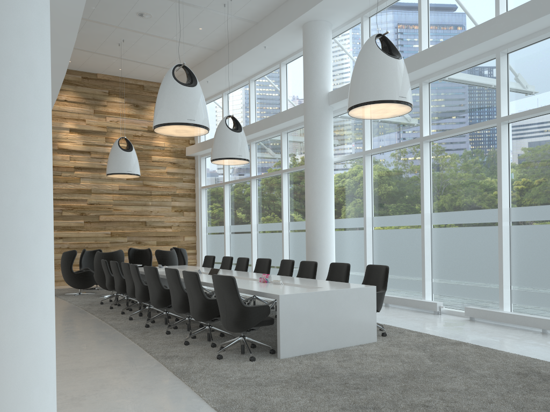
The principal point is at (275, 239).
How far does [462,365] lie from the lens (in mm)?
5006

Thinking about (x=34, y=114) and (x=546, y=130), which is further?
(x=546, y=130)

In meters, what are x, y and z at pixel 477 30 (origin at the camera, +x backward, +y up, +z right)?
(-7.27, 3.18, 3.09)

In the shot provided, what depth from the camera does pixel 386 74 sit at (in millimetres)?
6099

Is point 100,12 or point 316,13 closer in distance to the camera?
point 316,13

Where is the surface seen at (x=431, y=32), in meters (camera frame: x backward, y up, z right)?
(-8.76, 3.80, 2.87)

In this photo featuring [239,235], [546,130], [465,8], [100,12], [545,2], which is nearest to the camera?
[545,2]

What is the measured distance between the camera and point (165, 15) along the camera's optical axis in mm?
11314

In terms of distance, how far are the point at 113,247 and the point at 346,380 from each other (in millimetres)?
12401

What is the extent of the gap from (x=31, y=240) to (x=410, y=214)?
7.66 meters

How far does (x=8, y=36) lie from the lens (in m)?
2.69

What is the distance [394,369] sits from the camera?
4.91 meters

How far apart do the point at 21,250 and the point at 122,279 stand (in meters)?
6.80

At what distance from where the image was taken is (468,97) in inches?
318

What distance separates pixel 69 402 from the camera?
4.10 m

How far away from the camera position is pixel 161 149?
1622 cm

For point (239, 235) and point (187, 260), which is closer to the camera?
point (187, 260)

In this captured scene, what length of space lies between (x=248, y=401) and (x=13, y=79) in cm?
291

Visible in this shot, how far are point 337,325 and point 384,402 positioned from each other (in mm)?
1922

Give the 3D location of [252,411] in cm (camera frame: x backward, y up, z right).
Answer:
(-379, -137, -18)

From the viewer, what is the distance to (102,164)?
598 inches

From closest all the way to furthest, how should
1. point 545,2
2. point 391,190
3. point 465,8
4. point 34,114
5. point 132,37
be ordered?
point 34,114, point 545,2, point 465,8, point 391,190, point 132,37

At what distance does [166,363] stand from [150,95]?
502 inches
